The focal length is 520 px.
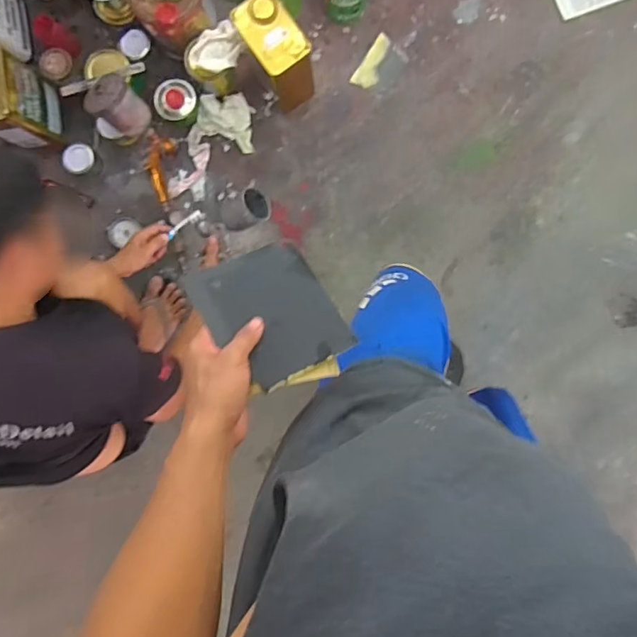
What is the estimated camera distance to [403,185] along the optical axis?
1245mm

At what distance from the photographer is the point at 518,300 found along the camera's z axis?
4.204ft

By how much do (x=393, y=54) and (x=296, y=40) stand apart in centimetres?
34.7

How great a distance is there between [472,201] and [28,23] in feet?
3.986

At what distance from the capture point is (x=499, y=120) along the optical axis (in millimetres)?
1262

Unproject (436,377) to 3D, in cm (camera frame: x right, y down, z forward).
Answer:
(14.6, 6.9, 63.5)

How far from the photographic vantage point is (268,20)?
1.030 metres

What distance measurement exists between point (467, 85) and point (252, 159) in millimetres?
572

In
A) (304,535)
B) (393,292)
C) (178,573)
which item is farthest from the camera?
(393,292)

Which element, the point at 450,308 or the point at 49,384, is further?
the point at 450,308

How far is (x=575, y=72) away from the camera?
4.057 feet

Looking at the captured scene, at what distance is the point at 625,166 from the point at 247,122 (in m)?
0.985

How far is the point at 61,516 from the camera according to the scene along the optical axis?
1405 millimetres

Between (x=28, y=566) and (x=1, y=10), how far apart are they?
1.382 meters

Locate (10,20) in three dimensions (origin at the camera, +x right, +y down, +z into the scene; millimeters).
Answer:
(-740, -720, 1223)

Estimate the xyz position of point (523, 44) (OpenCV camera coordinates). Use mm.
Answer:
(519, -692, 1239)

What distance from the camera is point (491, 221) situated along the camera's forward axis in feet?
4.225

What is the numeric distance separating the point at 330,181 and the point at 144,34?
55.9 centimetres

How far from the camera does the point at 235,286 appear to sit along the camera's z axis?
55.5 cm

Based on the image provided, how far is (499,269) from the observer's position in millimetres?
1288

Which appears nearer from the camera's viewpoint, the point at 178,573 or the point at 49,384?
the point at 178,573

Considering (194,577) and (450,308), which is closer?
(194,577)

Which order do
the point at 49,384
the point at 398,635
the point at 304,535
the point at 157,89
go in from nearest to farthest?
the point at 398,635, the point at 304,535, the point at 49,384, the point at 157,89
